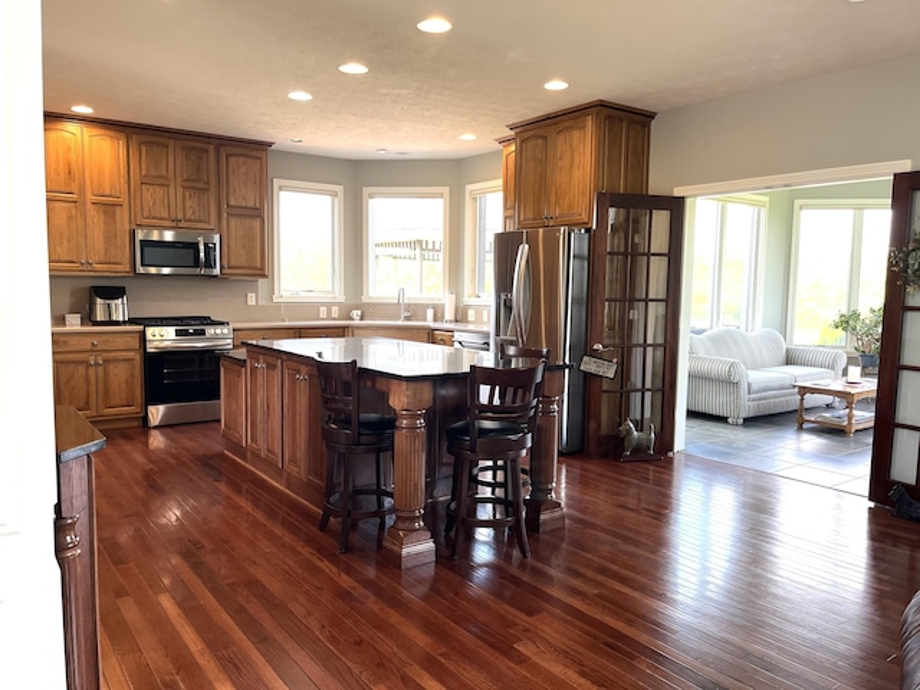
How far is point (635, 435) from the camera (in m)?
5.188
